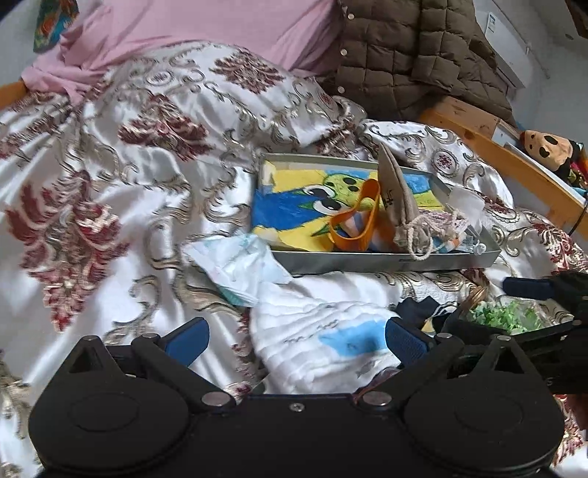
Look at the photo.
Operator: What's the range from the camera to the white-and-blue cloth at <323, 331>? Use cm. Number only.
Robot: 17.3
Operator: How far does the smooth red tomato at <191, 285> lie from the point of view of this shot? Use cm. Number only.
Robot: not in the image
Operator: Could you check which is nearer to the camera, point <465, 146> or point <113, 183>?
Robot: point <113, 183>
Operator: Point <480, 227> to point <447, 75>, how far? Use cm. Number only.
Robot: 49.8
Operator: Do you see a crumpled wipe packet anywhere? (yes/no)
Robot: yes
